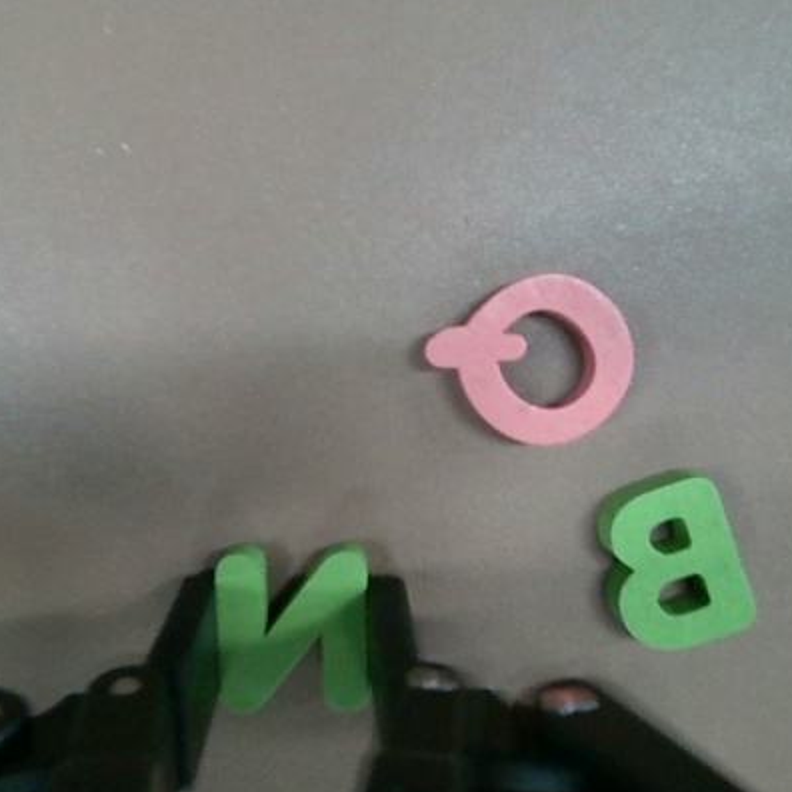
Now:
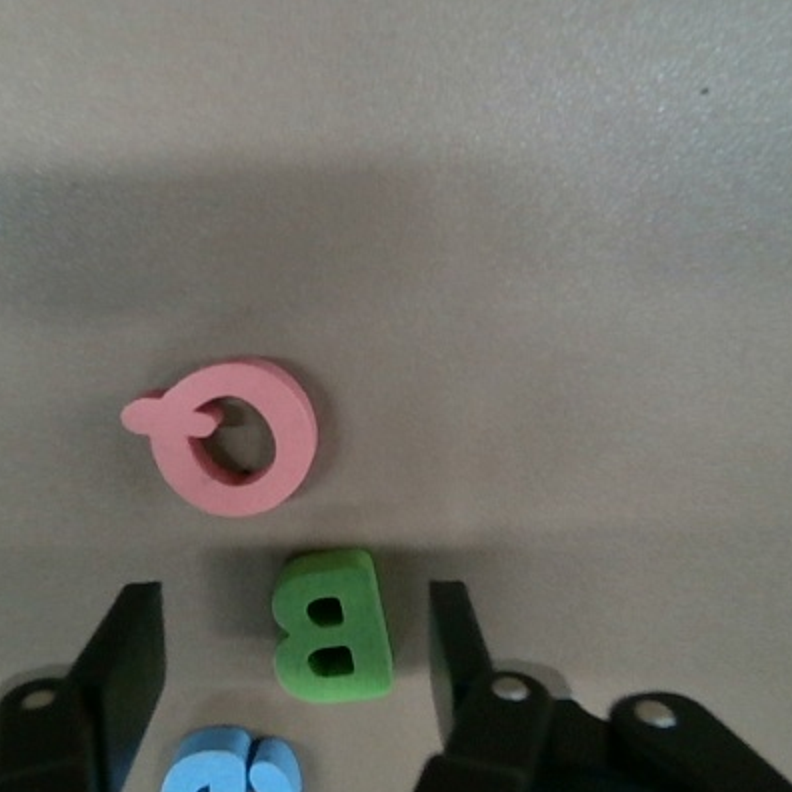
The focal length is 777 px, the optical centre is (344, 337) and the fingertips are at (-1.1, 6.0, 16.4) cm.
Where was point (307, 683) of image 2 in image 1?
[660, 625]
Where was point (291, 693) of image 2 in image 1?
[643, 641]
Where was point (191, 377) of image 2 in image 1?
[496, 296]
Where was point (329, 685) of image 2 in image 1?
[686, 623]
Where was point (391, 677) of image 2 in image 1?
[751, 603]
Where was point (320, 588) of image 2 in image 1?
[661, 508]
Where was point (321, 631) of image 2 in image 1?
[668, 559]
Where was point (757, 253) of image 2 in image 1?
out of view
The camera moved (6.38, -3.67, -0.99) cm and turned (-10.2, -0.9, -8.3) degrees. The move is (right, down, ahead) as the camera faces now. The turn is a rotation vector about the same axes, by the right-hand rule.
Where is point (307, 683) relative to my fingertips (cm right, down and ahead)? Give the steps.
Same point in image 1: (660, 625)
Lens distortion: small
Without the rotation = (660, 625) rotated by (10.2, 0.9, 8.3) degrees = (624, 518)
Disparity in x = 624 - 307 = 317 px
Pixels from centre = 624 - 344 = 280 px
Depth = (focal length * move right - pixels from centre * move ahead) / disparity = (777 * 6.38 - 280 * (-0.99)) / 317 = (4957.26 - (-277.2)) / 317 = 5234.46 / 317 = 16.5 cm
Right of the camera = (x - centre x) * depth / focal length = (307 - 344) * 16.5 / 777 = -0.8 cm
Down from the camera = (y - centre y) * depth / focal length = (683 - 337) * 16.5 / 777 = 7.3 cm
Offset = (right, down, depth) - fingertips = (-0.8, 7.3, 16.5) - (-1.1, 6.0, 16.4) = (0.3, 1.3, 0.1) cm
Would the fingertips close on that exact spot? maybe
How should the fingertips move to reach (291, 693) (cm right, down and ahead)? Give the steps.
Same point in image 1: (643, 641)
Lens distortion: small
Without the rotation = (643, 641) rotated by (10.2, 0.9, 8.3) degrees = (605, 530)
Disparity in x = 605 - 291 = 314 px
Pixels from centre = 605 - 344 = 261 px
Depth = (focal length * move right - pixels from centre * move ahead) / disparity = (777 * 6.38 - 261 * (-0.99)) / 314 = (4957.26 - (-258.39)) / 314 = 5215.65 / 314 = 16.6 cm
Right of the camera = (x - centre x) * depth / focal length = (291 - 344) * 16.6 / 777 = -1.1 cm
Down from the camera = (y - centre y) * depth / focal length = (693 - 337) * 16.6 / 777 = 7.6 cm
Offset = (right, down, depth) - fingertips = (-1.1, 7.6, 16.6) - (-1.1, 6.0, 16.4) = (0.0, 1.6, 0.2) cm
Would the fingertips close on that exact spot? maybe
